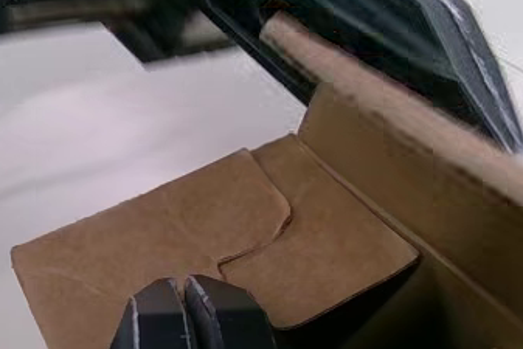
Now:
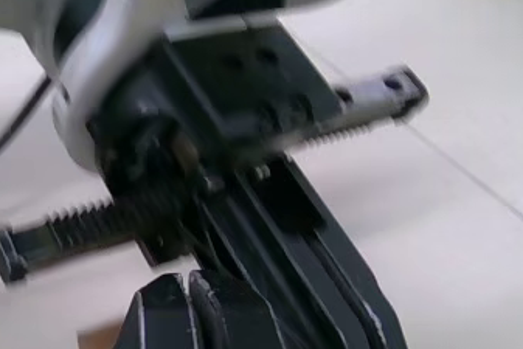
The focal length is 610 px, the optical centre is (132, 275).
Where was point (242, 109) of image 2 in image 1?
out of view
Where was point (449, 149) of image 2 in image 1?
[503, 44]
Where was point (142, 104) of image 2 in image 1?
out of view
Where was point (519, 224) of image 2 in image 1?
out of view
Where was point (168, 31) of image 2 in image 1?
out of view
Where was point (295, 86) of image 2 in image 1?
out of view
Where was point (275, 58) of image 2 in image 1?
out of view
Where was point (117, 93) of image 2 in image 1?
out of view
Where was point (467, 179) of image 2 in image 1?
out of view
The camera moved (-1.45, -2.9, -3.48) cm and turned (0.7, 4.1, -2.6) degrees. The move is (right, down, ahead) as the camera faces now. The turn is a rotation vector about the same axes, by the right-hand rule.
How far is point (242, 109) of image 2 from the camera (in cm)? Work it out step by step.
Same point in image 1: out of view, so can't triangulate
Depth ≈ 13.4 cm
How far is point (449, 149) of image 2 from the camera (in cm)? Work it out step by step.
Same point in image 1: (503, 44)
Lens distortion: too large to triangulate
Depth ≈ 32.8 cm
